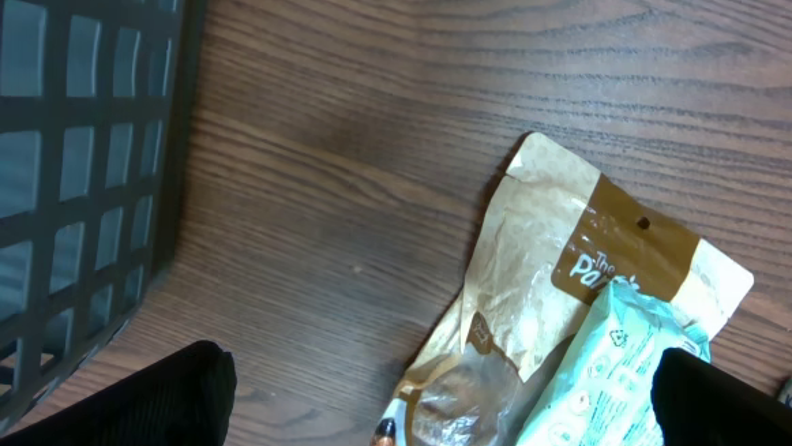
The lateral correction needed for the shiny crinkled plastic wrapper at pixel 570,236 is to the right.
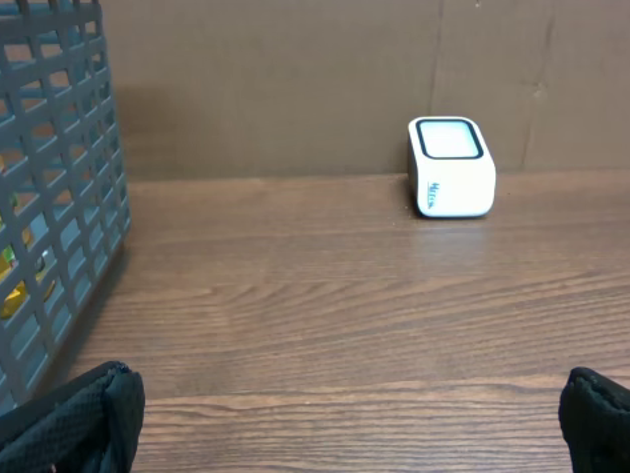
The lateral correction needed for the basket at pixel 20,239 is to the left.
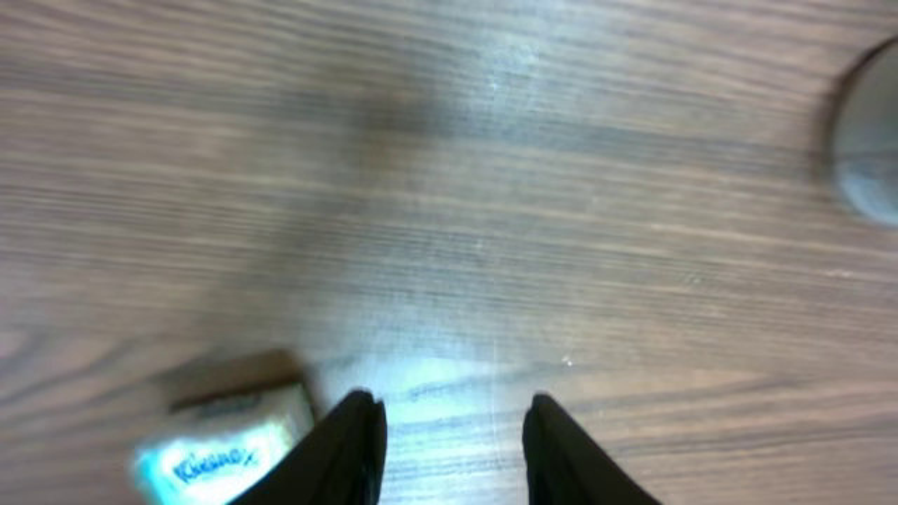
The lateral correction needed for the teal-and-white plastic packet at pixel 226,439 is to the left.
